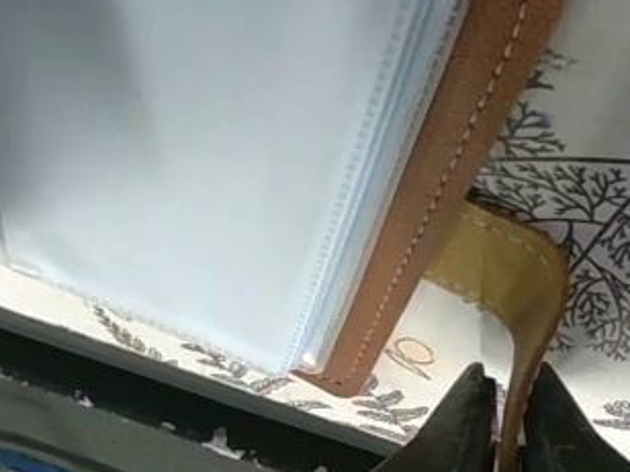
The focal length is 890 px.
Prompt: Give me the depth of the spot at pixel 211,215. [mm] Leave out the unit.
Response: 141

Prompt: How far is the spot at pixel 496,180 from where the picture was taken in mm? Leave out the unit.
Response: 120

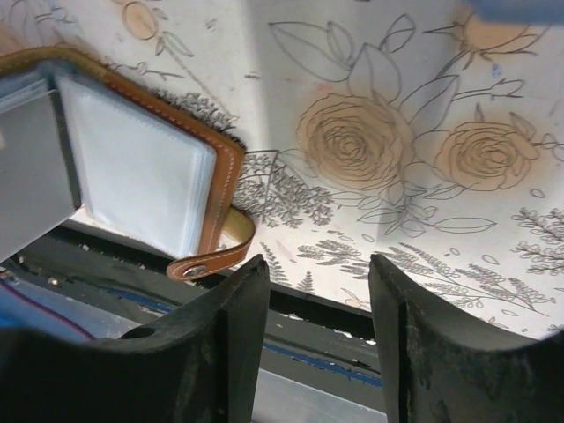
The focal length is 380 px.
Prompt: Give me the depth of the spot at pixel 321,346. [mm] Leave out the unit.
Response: 258

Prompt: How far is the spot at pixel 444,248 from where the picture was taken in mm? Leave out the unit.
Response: 143

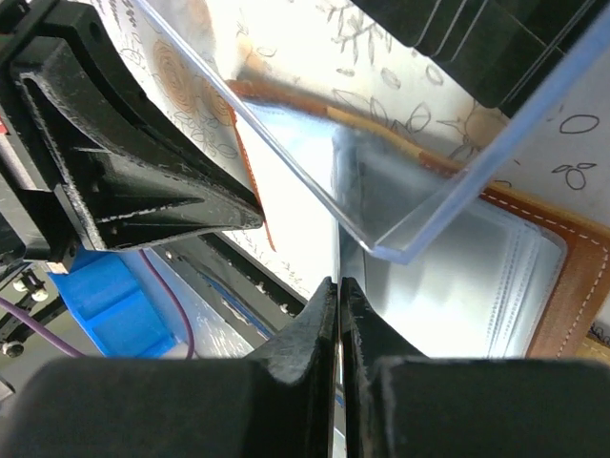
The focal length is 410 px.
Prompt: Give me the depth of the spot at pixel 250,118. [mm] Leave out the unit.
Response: 187

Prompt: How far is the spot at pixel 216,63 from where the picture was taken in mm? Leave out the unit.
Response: 191

